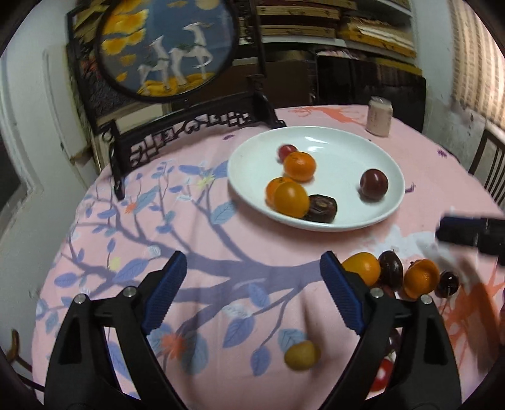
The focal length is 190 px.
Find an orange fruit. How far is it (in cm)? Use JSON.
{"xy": [299, 164], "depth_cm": 24.7}
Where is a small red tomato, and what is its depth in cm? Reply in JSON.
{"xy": [283, 148], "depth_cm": 29.0}
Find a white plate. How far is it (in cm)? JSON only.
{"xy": [342, 155], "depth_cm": 31.1}
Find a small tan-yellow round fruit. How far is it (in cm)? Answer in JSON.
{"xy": [302, 356], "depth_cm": 10.1}
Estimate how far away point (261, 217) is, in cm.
23.0
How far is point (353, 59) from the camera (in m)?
0.786
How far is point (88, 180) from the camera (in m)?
1.000
